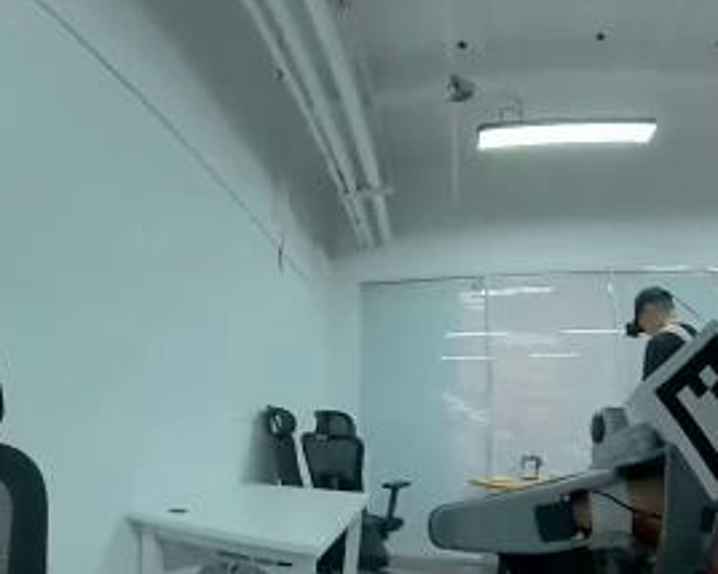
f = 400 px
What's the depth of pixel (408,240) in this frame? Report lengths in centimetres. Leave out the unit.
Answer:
408.7
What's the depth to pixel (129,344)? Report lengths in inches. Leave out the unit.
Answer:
43.6
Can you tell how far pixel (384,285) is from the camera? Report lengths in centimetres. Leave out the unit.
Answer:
397.7
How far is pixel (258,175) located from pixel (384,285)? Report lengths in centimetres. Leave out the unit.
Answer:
190.3
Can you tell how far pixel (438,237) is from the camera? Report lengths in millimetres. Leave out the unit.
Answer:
4070
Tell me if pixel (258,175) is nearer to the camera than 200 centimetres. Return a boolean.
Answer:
false
